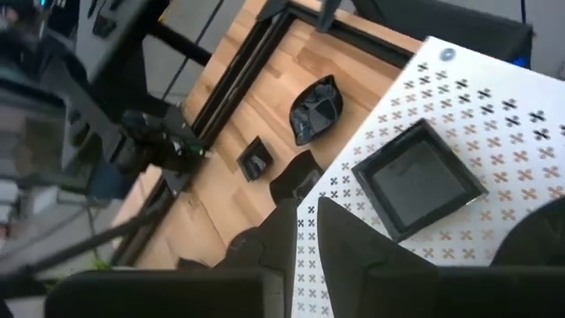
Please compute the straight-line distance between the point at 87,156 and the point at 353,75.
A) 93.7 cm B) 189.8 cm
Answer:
A) 93.7 cm
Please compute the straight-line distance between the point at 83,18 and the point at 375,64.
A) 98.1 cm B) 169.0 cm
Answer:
A) 98.1 cm
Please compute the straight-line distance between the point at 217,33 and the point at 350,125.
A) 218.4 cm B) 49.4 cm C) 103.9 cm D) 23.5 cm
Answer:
A) 218.4 cm
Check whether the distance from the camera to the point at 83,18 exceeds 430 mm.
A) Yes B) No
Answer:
A) Yes
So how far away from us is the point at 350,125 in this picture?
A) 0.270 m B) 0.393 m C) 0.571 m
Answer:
B) 0.393 m
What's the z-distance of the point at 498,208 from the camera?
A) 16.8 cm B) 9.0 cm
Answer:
A) 16.8 cm
